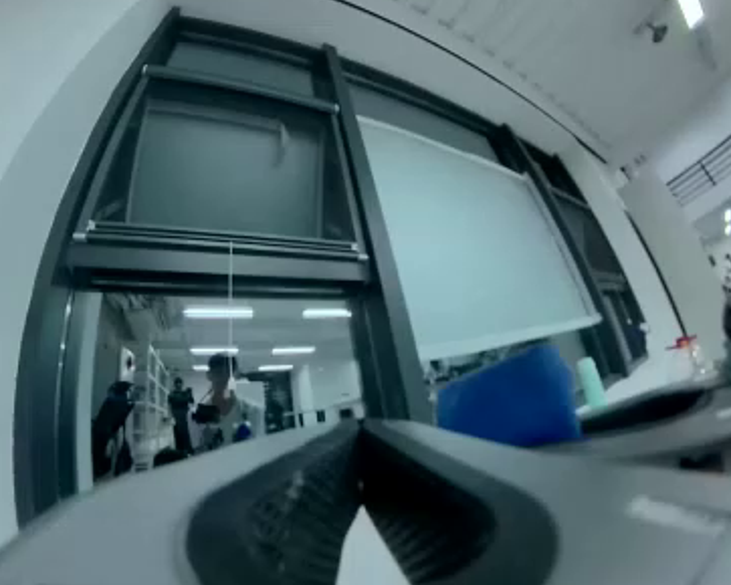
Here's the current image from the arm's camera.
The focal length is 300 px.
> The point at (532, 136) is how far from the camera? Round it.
About 2.12 meters.
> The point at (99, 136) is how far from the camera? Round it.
About 0.61 meters.
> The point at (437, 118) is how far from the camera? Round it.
About 1.82 meters.
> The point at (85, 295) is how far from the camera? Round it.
About 0.63 meters.
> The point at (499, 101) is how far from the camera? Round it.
About 1.84 meters.
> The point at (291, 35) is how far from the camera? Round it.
About 1.27 meters.
